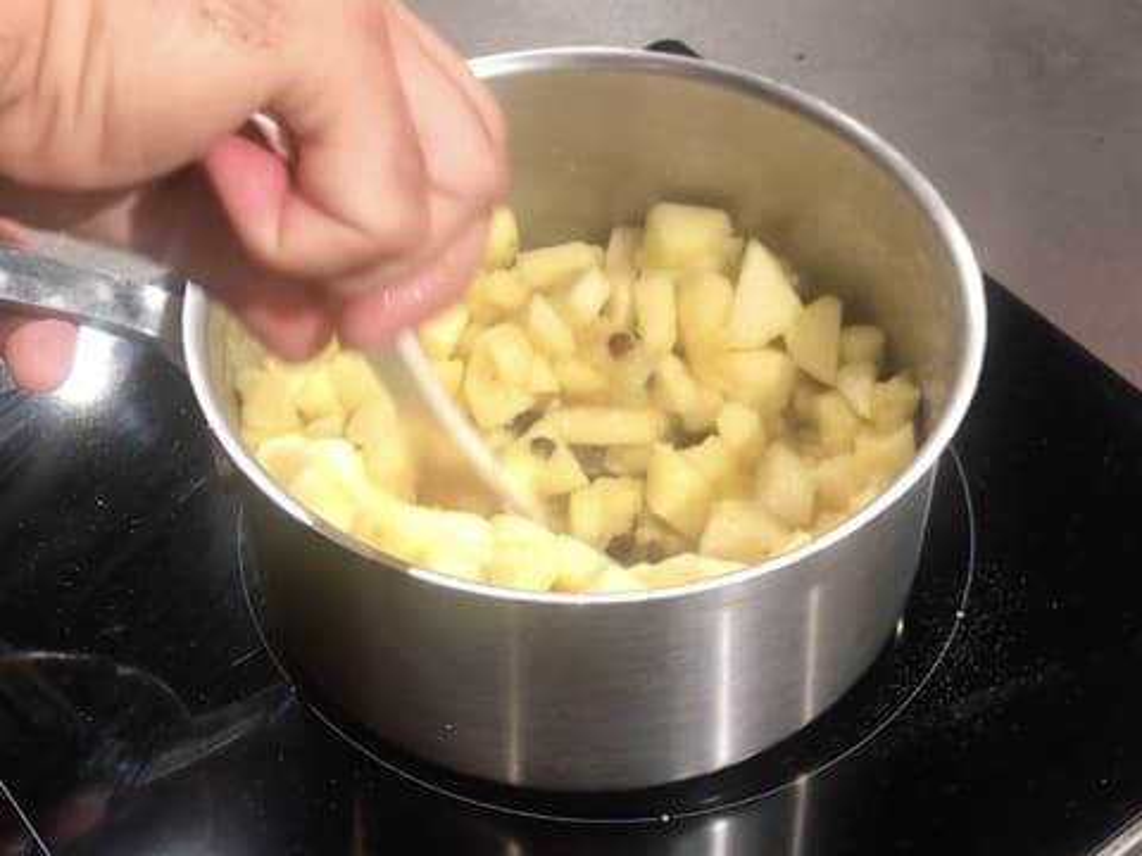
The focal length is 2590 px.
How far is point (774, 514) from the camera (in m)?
0.57
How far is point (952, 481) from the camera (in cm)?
60.3
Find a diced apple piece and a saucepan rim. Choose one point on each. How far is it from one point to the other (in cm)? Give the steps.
Diced apple piece: at (607, 424), depth ≈ 59.7 cm
Saucepan rim: at (726, 82), depth ≈ 58.9 cm
Difference across the image ≈ 8.3 cm
Depth difference = 59.7 − 58.9 = 0.8 cm
Total distance = √(difference across the image² + depth difference²) = √(8.3² + 0.8²) = 8.3 cm
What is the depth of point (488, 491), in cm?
55.4
